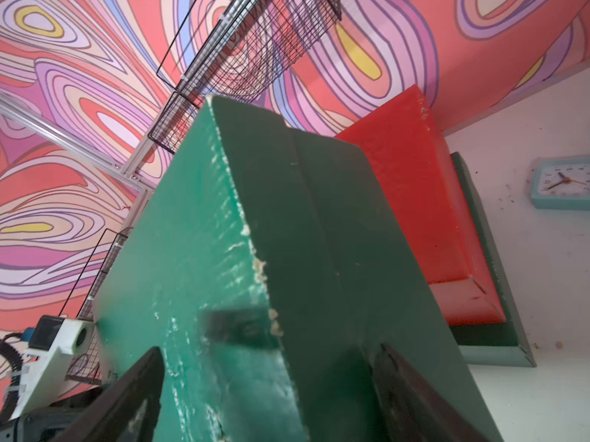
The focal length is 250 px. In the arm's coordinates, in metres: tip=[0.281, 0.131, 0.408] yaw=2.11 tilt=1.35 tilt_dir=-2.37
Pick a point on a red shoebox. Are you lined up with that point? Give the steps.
Red shoebox: at (423, 208)
Where the gripper would land if lowered vertically: (272, 360)
Error right in the picture ~ 0.056 m
Error up in the picture ~ 0.150 m
Picture right, in the arm's axes = (cos(yaw), sin(yaw)) = (cos(2.11), sin(2.11)) = (-0.513, 0.858)
Picture up, in the arm's axes = (-sin(yaw), cos(yaw)) = (-0.858, -0.513)
Move = error right * picture right + error up * picture up = 0.056 * (-0.513, 0.858) + 0.150 * (-0.858, -0.513) = (-0.157, -0.029) m
Target = tip + move = (0.281, 0.131) + (-0.157, -0.029) = (0.124, 0.102) m
Length of the move = sqrt((-0.157)**2 + (-0.029)**2) = 0.160 m
Lined up (within 0.02 m)? 0.160 >= 0.02, so no
